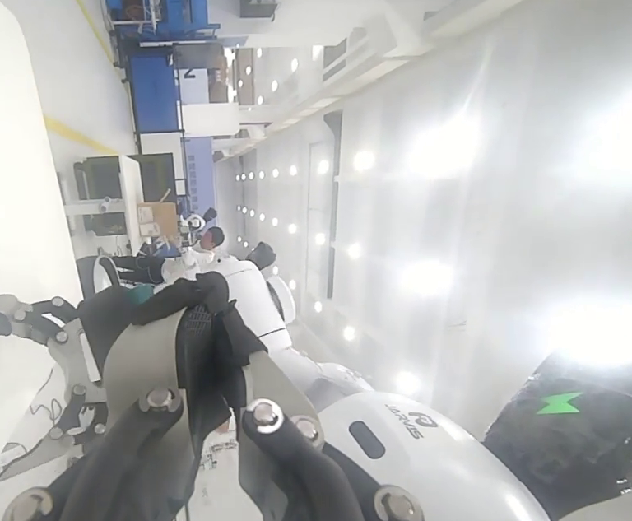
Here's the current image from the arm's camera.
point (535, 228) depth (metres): 4.32
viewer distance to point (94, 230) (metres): 2.57
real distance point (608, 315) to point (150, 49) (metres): 6.03
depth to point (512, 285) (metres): 4.48
